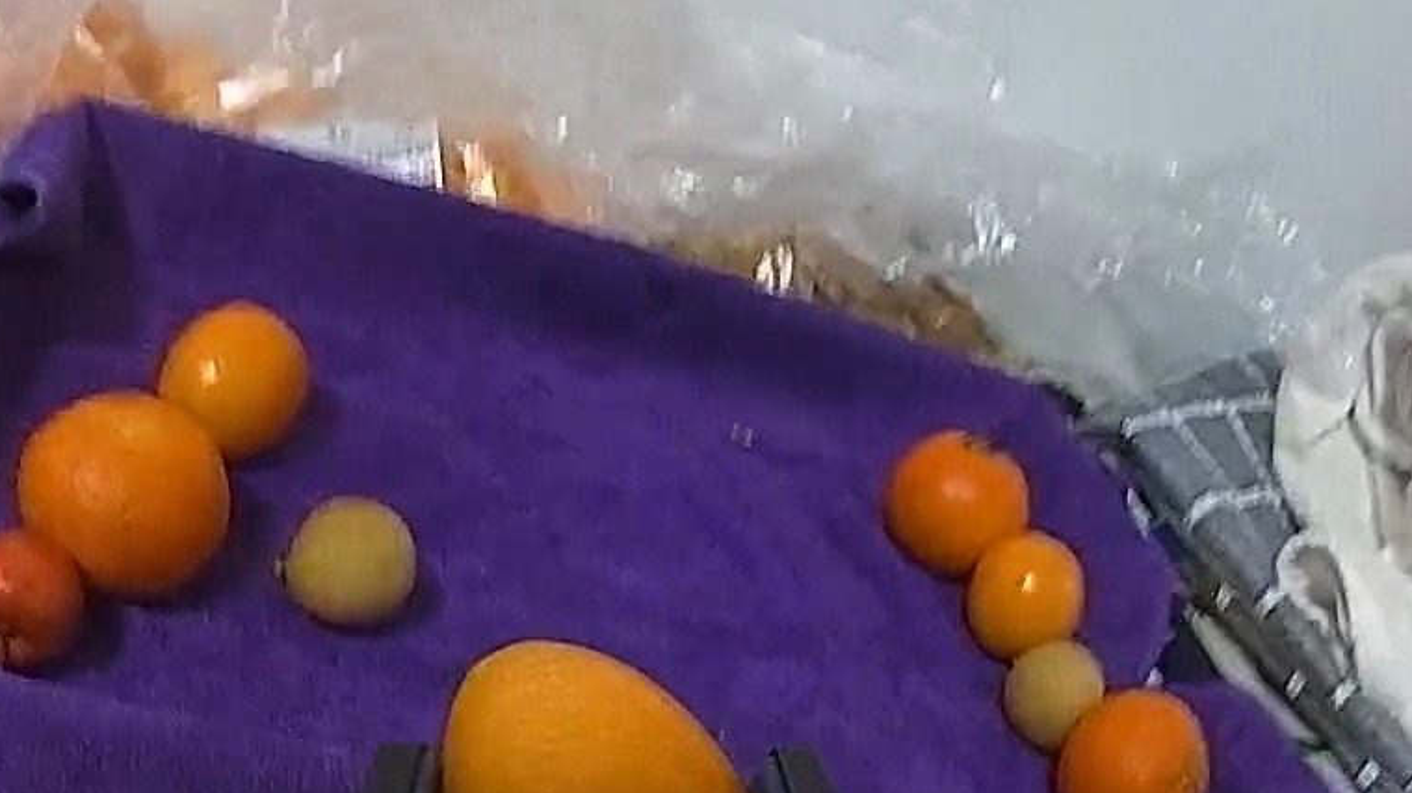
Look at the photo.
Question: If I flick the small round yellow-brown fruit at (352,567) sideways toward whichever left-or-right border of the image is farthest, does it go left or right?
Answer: right

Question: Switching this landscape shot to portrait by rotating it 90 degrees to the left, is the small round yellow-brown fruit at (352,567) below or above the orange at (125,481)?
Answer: above

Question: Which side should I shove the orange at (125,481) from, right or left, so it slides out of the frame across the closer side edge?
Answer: right

